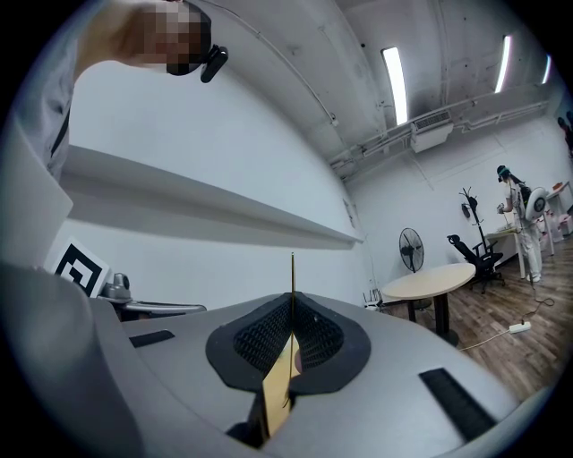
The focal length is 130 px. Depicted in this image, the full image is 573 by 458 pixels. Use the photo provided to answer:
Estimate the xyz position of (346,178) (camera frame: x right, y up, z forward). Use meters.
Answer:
(1.445, 1.226, 3.133)

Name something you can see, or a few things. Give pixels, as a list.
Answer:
- spoon handle (292,277)

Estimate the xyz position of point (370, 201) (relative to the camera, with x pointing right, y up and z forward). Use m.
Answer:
(1.822, 0.577, 2.758)

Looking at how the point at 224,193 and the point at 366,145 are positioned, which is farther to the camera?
the point at 366,145

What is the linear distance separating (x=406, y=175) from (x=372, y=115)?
4.884ft

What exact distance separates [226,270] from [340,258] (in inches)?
58.03

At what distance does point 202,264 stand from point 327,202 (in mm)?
1290

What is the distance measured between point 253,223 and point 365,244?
2718 millimetres

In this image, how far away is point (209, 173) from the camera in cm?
42.6

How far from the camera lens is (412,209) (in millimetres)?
2156

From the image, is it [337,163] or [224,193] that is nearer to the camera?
[224,193]

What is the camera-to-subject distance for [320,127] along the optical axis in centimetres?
175.4

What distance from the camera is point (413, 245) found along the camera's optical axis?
1.92 meters

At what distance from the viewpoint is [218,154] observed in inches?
19.01

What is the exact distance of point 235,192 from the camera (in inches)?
19.44

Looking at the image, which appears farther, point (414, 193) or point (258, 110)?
point (414, 193)

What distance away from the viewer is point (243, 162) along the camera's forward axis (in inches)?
23.07

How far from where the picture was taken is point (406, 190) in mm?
2269
